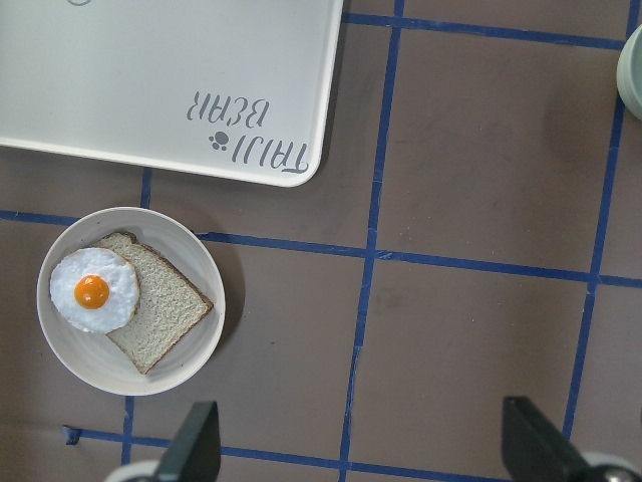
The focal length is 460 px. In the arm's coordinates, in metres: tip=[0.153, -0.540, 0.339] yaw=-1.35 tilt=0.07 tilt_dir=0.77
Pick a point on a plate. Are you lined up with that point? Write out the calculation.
Plate: pixel (181, 246)
Going straight down, the gripper lands at: (347, 284)
Offset right in the image ~ -0.176 m
Offset up in the image ~ 0.045 m
Image right, in the arm's axes = (cos(yaw), sin(yaw)) = (cos(-1.35), sin(-1.35)) = (0.219, -0.976)
Image up, in the arm's axes = (-sin(yaw), cos(yaw)) = (0.976, 0.219)
Move = offset right * image right + offset up * image up = -0.176 * (0.219, -0.976) + 0.045 * (0.976, 0.219) = (0.005, 0.182) m
Target = tip + move = (0.153, -0.540) + (0.005, 0.182) = (0.158, -0.358) m
Length of the move = sqrt(0.005**2 + 0.182**2) = 0.182 m
Lined up (within 0.02 m)? 0.182 >= 0.02, so no
